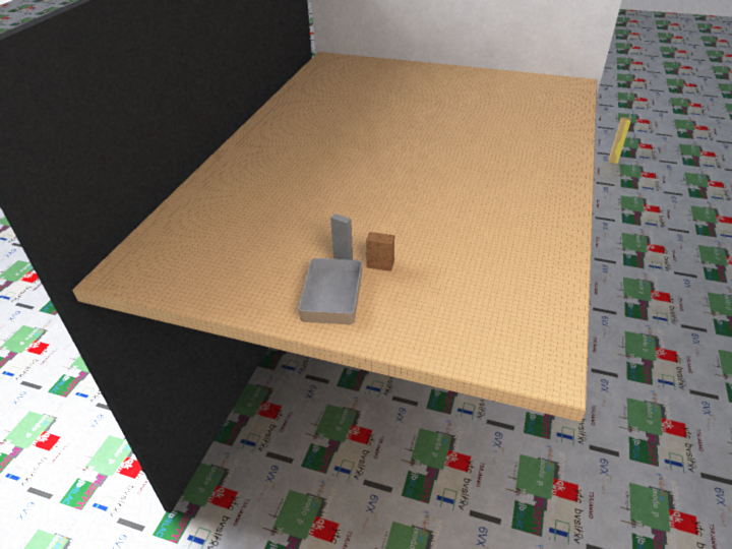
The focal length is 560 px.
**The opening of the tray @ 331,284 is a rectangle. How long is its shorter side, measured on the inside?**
3.3 inches.

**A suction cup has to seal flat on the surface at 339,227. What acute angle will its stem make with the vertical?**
90 degrees.

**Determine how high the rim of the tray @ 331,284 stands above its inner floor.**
0.9 inches.

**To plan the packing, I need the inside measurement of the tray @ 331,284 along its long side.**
4.9 inches.

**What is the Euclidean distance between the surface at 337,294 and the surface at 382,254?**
4.0 inches.

